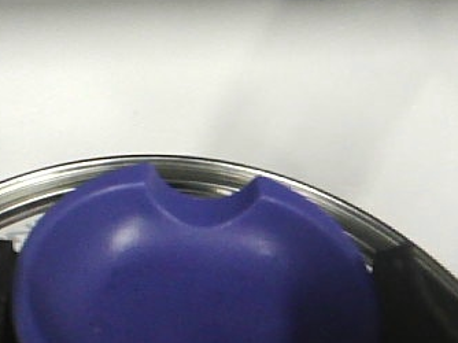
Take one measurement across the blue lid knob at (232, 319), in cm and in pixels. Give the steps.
Actual span: about 5.8 cm
Edge pixels: (14, 295), (377, 335)
Span in pixels = sqrt((377 - 14)^2 + (335 - 295)^2) = 365 px
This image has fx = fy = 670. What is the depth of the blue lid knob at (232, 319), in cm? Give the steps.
Depth = focal length * actual span / span in pixels = 670 * 5.8 / 365 = 10.6 cm
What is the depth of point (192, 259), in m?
0.126
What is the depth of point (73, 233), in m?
0.121
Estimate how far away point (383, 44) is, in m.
0.449
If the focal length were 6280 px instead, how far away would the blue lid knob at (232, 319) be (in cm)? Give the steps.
Depth = focal length * actual span / span in pixels = 6280 * 5.8 / 365 = 99.8 cm
